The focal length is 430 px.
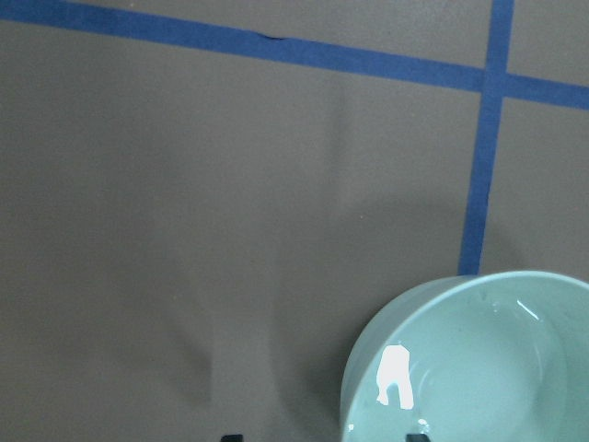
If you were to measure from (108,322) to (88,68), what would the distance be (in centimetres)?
9.7

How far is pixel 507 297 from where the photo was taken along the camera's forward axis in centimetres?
17.6

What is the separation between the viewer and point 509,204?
0.602ft

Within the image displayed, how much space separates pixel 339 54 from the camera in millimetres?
170

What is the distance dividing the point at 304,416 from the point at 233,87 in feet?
0.454

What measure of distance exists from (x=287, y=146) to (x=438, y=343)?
10.4 centimetres

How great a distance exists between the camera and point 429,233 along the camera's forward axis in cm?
18.0

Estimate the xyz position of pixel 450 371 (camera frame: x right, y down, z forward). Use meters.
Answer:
(0.067, 0.064, 0.182)

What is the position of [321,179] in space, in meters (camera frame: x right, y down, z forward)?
(0.011, -0.018, 0.173)

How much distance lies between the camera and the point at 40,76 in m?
0.158

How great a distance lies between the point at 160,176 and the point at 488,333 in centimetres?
15.0

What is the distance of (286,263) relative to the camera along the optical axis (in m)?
0.174

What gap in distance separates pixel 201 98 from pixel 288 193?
50 mm

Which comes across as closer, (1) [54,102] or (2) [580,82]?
(1) [54,102]

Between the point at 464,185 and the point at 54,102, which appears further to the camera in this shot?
the point at 464,185

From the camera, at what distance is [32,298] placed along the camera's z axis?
0.537ft

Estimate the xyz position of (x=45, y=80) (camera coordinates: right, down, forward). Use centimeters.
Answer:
(-9.2, -5.3, 15.8)

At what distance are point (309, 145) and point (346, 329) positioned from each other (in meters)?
0.078

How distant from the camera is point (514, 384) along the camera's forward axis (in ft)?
0.609

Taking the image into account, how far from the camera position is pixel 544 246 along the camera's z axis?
0.614 ft

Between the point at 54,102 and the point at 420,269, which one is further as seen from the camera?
the point at 420,269
